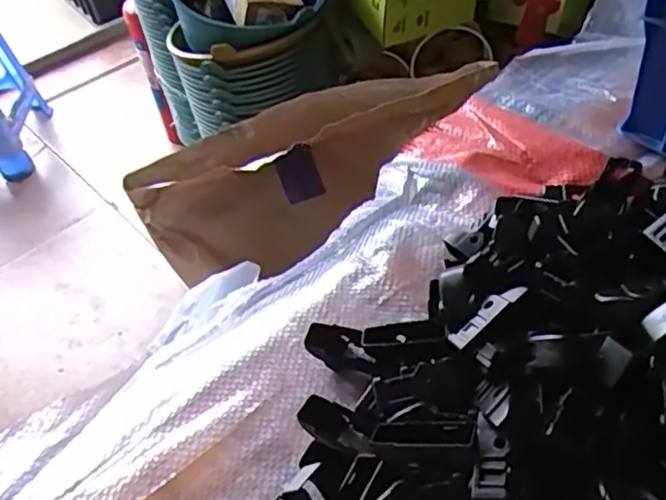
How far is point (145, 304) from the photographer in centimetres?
150.8

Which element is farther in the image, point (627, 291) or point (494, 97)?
point (494, 97)

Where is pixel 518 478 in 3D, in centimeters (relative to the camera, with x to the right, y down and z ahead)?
(8.1, 10.0, 28.2)

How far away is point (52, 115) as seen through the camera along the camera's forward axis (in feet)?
6.878

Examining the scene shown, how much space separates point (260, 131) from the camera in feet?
2.944

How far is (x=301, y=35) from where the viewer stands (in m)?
1.187

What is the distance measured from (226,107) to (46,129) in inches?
45.68

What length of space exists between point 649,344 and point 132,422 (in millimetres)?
298

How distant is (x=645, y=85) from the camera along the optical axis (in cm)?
48.5

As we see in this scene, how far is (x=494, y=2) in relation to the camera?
4.512ft

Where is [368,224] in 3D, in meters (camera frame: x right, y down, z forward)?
(0.027, -0.020, 0.498)

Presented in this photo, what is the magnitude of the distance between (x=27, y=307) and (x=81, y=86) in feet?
3.085

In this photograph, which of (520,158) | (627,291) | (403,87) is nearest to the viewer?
(627,291)

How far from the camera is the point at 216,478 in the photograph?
1.189ft

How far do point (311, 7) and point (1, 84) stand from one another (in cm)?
122.2

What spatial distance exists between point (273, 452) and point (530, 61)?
44.7 cm

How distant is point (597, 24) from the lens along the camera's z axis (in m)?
0.641

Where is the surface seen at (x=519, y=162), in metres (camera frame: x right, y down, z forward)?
(0.149, -0.069, 0.513)

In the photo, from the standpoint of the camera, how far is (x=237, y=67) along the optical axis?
1152 mm

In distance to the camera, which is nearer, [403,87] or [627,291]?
[627,291]

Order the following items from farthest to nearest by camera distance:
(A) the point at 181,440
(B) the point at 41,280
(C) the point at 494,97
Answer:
1. (B) the point at 41,280
2. (C) the point at 494,97
3. (A) the point at 181,440

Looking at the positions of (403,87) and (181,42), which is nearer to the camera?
(403,87)

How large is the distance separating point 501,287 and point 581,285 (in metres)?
0.040
